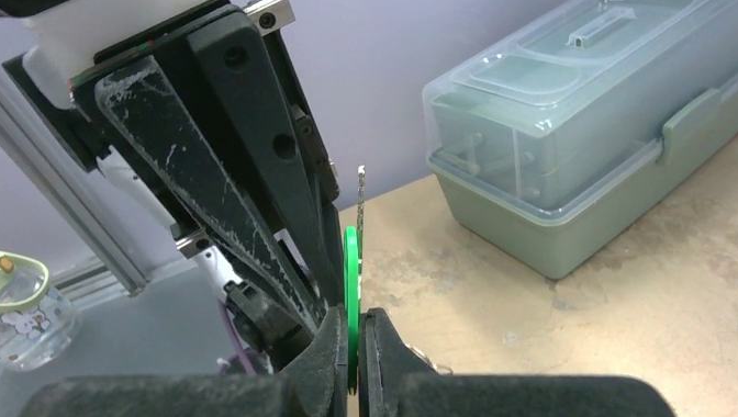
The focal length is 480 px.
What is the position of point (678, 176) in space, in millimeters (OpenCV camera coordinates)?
(378, -40, 581)

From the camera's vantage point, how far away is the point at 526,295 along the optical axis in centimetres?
55.1

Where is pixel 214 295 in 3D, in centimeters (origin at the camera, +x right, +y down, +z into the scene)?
(-22.9, 13.0, 70.4)

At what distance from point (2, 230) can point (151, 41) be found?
81.3 centimetres

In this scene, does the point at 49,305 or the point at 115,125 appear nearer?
the point at 115,125

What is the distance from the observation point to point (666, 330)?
470mm

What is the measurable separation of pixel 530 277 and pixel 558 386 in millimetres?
570

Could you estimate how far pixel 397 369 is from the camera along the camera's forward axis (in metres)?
0.09

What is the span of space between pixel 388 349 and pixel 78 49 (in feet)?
0.44

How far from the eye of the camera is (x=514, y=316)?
534 millimetres

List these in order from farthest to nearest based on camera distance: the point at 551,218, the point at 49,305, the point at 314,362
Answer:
the point at 49,305
the point at 551,218
the point at 314,362

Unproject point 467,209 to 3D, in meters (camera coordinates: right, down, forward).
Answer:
(0.127, 0.001, 0.619)

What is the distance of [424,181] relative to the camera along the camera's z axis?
0.78m

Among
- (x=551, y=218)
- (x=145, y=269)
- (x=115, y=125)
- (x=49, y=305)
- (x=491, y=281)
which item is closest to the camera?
(x=115, y=125)

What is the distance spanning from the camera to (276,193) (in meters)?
0.16

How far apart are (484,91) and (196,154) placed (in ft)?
1.33

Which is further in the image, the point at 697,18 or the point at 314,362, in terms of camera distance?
the point at 697,18

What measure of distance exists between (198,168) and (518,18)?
67.4 cm

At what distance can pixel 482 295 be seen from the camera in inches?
22.49

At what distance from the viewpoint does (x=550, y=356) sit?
0.49 meters

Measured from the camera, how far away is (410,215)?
725 mm

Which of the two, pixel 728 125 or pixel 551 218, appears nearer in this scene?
pixel 551 218

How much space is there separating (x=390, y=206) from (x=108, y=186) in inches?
16.80
